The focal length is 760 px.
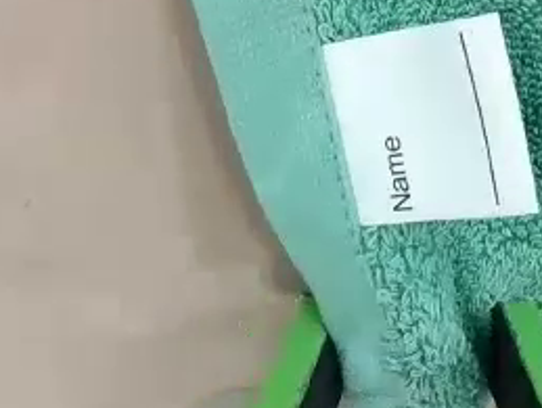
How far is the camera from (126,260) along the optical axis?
15.3 centimetres

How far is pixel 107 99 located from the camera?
13.7cm

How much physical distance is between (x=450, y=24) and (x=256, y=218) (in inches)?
2.07

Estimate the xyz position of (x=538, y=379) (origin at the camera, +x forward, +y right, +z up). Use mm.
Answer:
(113, 41, -28)

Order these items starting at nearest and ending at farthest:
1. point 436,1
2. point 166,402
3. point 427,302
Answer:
1. point 436,1
2. point 427,302
3. point 166,402

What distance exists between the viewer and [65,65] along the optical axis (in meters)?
0.14

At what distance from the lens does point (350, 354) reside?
0.479 feet

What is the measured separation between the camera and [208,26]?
4.94 inches

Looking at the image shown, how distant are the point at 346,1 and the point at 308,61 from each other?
0.01 m

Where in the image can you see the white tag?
(430, 122)

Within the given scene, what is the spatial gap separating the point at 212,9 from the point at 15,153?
0.168 feet

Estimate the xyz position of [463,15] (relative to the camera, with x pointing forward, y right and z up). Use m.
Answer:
(0.119, 0.031, 0.031)

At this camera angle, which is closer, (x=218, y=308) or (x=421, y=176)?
(x=421, y=176)

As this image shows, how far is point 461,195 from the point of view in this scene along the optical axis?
0.419ft

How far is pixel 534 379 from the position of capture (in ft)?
0.37

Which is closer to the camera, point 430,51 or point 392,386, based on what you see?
point 430,51

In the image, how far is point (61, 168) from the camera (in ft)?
0.48

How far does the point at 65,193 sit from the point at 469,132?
7.9cm
